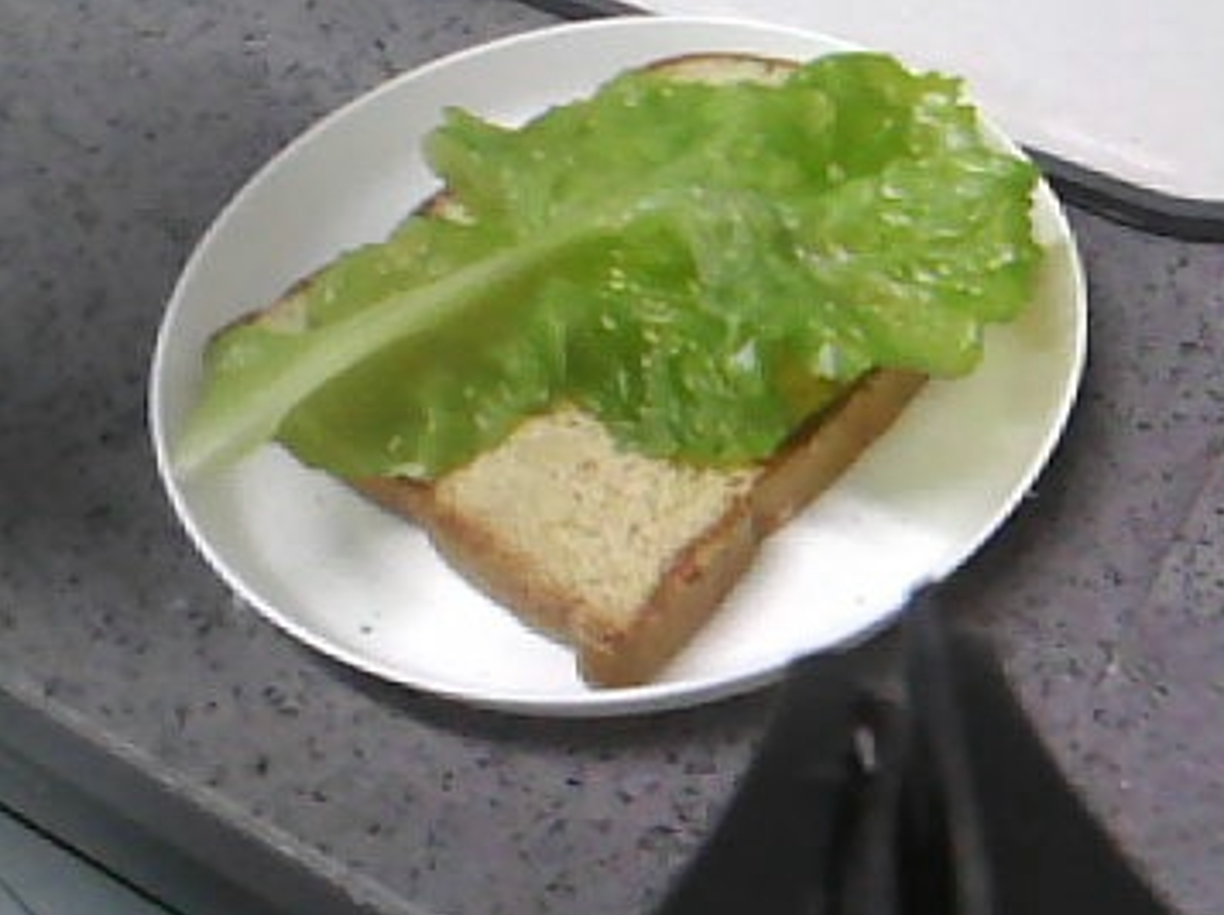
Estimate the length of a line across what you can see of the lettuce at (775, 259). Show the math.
Real size ≈ 14.2 cm
Edge pixels: (299, 300), (1034, 237)
Size in the image = √((1034 - 299)² + (300 - 237)²) = 738 px
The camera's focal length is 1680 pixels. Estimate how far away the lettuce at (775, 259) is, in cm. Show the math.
Depth = focal length · real size / size in the image = 1680 · 14.2 / 738 = 32.3 cm
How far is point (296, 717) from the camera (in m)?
0.299
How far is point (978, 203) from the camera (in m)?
0.319
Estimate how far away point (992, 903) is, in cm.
8.0
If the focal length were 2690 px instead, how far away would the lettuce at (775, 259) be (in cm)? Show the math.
Depth = focal length · real size / size in the image = 2690 · 14.2 / 738 = 51.8 cm
